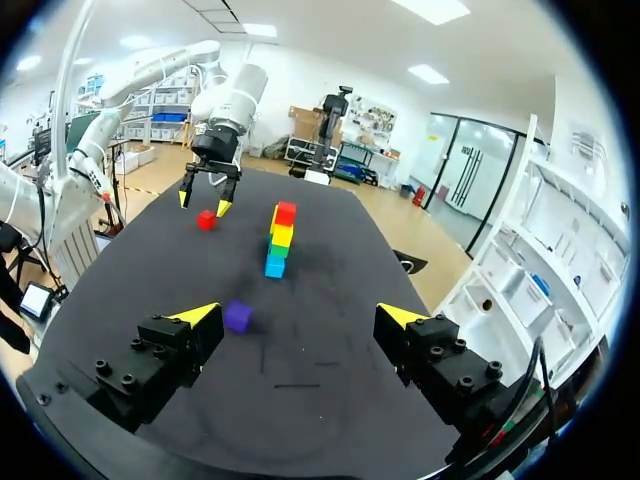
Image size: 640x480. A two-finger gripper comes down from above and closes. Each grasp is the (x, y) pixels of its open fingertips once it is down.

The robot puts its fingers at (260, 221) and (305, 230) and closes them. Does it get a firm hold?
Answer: Yes

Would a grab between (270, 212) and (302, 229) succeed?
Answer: Yes

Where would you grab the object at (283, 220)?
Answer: [[267, 224], [297, 230]]

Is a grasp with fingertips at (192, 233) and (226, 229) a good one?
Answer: No

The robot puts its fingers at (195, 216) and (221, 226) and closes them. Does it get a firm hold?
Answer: Yes

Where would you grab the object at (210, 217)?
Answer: [[193, 222], [219, 222]]

